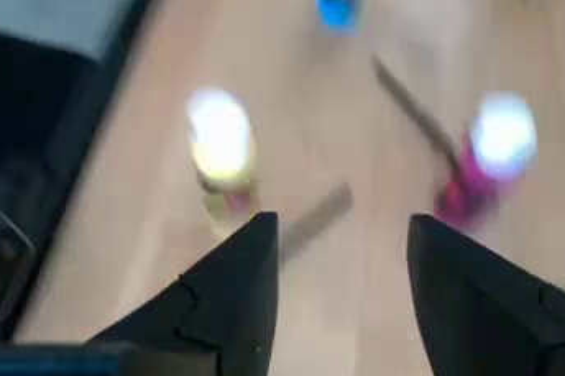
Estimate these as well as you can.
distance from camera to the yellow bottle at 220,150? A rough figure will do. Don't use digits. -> two hundred sixty-two millimetres
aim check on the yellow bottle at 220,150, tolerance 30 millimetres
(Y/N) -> N
